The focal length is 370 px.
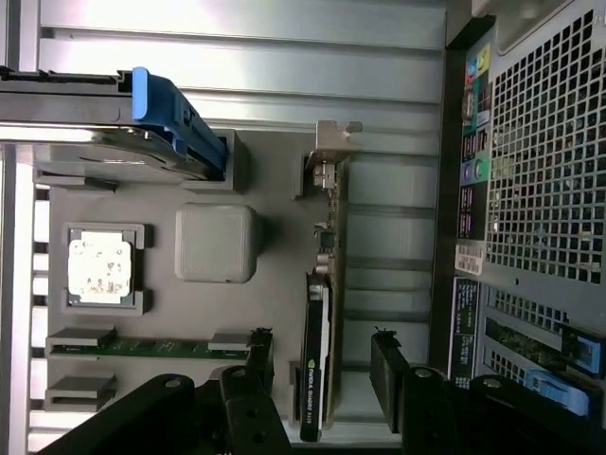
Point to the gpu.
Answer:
[320,321]

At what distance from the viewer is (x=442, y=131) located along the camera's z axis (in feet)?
0.863

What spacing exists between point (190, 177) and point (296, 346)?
0.144m

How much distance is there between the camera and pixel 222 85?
0.909ft

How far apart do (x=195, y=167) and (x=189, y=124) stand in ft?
0.161

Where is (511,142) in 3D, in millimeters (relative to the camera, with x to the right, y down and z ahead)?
(115, -49, 203)

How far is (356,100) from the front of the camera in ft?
0.910

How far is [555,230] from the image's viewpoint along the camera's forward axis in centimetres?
16.8

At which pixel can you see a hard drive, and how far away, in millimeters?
(142, 109), 113 millimeters

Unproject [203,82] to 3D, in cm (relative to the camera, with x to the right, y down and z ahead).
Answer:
(-7.4, -11.1, 27.7)

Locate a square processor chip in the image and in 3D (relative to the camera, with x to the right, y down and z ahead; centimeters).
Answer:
(98, 269), at (-14.1, 2.6, 25.7)

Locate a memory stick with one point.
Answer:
(151, 347)

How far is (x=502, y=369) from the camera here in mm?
237

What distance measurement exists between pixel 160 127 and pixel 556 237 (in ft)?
0.570

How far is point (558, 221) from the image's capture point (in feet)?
0.536

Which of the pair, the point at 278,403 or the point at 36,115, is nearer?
the point at 36,115

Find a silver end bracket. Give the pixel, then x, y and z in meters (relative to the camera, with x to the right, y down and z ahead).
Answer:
(333, 142), at (0.013, -0.037, 0.154)

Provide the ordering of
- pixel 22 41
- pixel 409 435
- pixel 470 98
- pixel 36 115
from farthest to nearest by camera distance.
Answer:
pixel 22 41 > pixel 470 98 > pixel 36 115 > pixel 409 435

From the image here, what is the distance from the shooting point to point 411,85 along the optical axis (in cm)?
27.7

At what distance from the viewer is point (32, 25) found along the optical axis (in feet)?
0.901

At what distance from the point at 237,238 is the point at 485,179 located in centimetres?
17.0

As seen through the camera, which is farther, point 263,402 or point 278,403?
point 278,403
